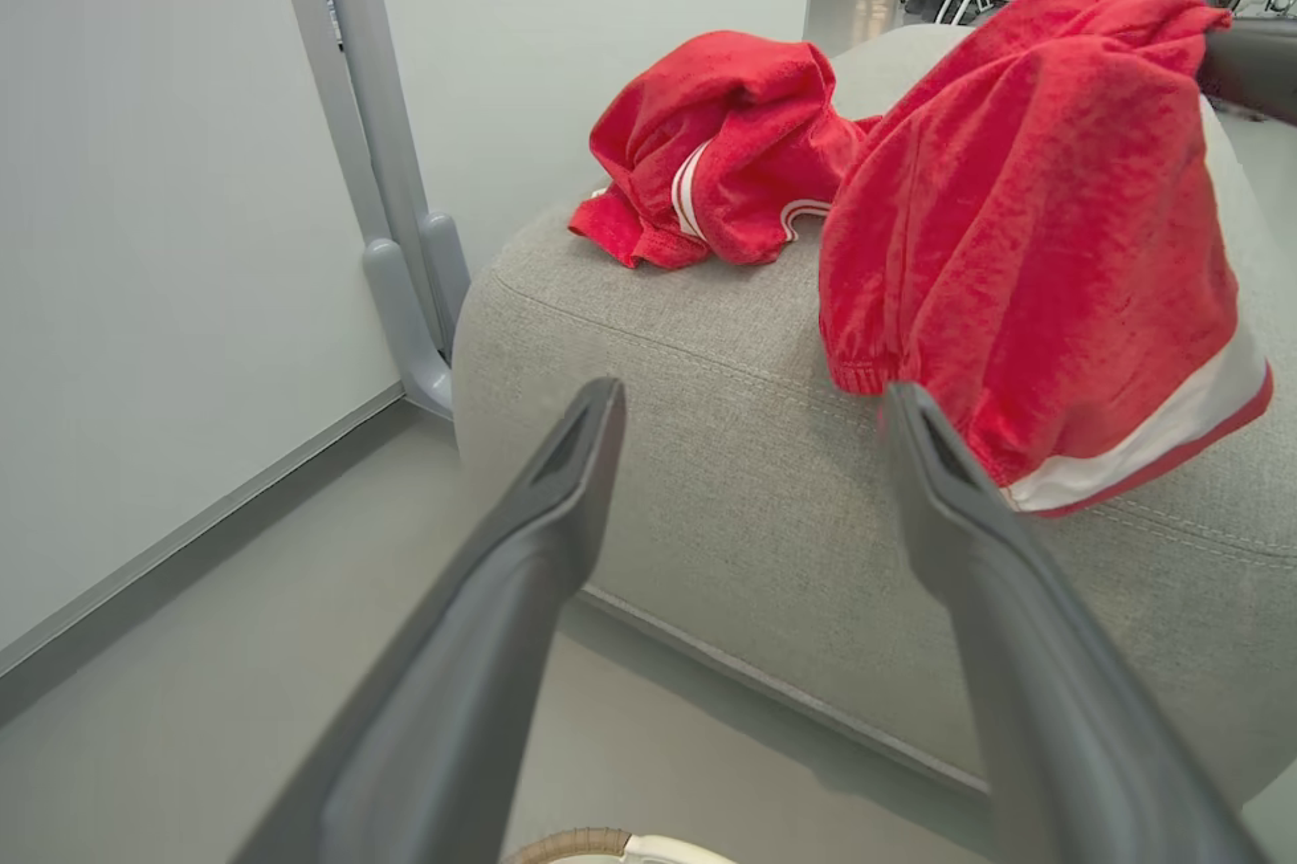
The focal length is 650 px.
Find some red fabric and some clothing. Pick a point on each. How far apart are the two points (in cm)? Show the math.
Red fabric: pixel (730, 97), depth ≈ 35.7 cm
Clothing: pixel (1026, 282), depth ≈ 22.2 cm
Gap across the image ≈ 16.6 cm
Depth gap = 35.7 − 22.2 = 13.5 cm
Total distance = √(gap across the image² + depth gap²) = √(16.6² + 13.5²) = 21.4 cm
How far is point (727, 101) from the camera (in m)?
0.36
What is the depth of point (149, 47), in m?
0.41
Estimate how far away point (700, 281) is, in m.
0.38
